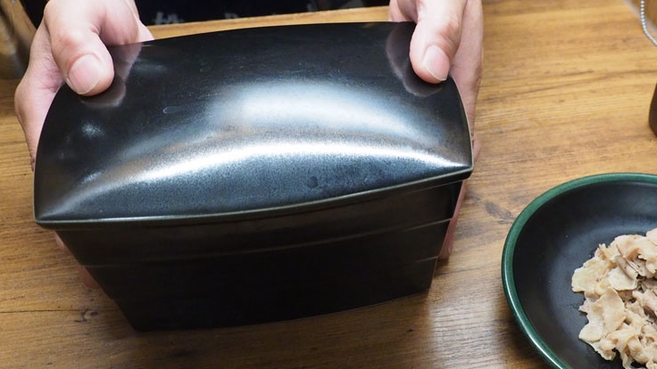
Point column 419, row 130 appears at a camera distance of 15.7 inches.
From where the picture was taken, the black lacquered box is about 14.9 inches away.
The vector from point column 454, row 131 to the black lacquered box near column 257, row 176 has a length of 3.6 inches.
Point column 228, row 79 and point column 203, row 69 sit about 0.6 inches from each other.
